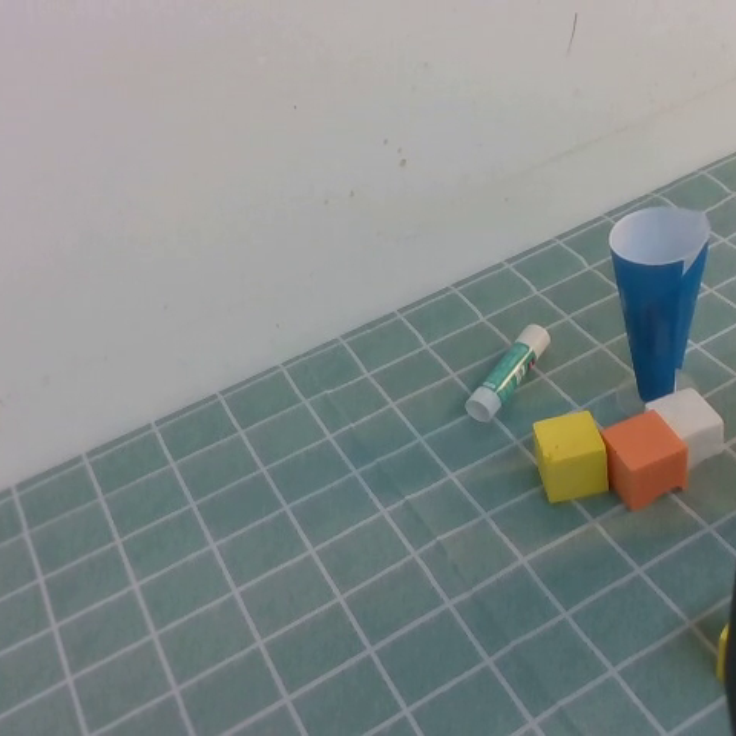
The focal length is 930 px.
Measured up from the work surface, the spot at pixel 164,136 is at 18.8cm.
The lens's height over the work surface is 41.6cm.
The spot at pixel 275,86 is 19.3cm above the work surface.
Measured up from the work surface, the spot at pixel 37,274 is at 13.4cm.
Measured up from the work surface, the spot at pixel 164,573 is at 0.0cm.
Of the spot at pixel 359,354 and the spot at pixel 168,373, the spot at pixel 168,373 is higher.
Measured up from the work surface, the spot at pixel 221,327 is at 4.8cm.
